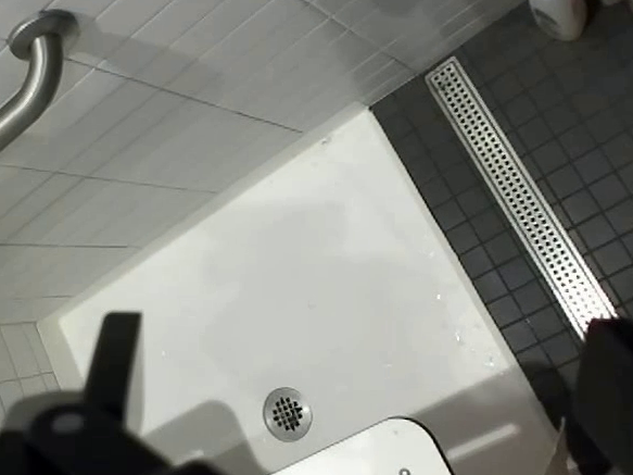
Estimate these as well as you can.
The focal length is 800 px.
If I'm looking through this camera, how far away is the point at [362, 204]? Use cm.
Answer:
178.4 centimeters
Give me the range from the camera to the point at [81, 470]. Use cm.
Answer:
9.9 centimeters
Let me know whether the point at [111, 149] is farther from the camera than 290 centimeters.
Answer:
no
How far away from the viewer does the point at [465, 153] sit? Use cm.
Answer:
170.6 centimeters
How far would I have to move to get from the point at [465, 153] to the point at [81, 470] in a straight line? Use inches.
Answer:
65.1 inches
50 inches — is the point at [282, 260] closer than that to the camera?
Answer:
no
